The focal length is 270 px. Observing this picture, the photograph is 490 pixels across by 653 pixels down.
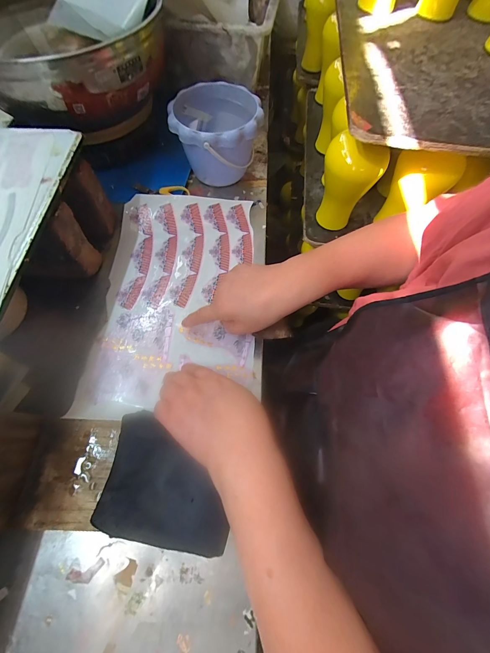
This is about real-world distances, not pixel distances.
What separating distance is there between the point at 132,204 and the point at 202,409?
403 mm

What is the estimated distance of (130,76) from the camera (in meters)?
0.40

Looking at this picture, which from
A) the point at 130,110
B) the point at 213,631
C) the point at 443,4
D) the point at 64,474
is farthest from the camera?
the point at 443,4

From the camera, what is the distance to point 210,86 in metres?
0.48

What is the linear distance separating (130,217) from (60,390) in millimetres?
308

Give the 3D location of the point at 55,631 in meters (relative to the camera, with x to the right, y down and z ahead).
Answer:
(-0.193, 0.310, 0.277)

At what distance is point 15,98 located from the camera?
380 mm

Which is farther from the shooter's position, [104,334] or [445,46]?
[445,46]

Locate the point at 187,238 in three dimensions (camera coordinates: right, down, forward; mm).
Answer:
(-100, -154, 480)

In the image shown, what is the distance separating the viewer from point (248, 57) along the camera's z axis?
1.799 ft

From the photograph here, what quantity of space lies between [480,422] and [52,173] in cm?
49.2

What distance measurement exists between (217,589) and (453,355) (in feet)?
1.07

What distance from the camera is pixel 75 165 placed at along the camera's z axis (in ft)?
1.22

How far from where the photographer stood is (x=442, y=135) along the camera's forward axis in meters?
0.37

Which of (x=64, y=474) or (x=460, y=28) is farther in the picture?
(x=460, y=28)

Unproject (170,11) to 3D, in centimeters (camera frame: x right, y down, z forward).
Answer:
(-14.3, -60.6, 52.6)

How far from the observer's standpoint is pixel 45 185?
343 mm

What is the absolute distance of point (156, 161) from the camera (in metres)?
0.55

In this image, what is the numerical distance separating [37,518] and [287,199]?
111.4cm

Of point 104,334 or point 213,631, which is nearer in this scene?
point 213,631

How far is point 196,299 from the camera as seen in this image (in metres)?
0.42

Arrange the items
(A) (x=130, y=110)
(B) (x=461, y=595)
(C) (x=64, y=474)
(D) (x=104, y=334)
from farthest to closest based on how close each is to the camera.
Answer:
1. (A) (x=130, y=110)
2. (D) (x=104, y=334)
3. (C) (x=64, y=474)
4. (B) (x=461, y=595)

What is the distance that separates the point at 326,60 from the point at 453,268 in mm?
818
